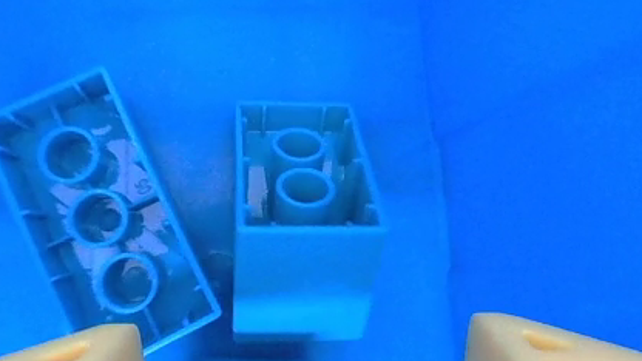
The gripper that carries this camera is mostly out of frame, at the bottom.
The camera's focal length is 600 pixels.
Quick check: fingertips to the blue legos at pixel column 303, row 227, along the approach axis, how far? ~3.5 cm.
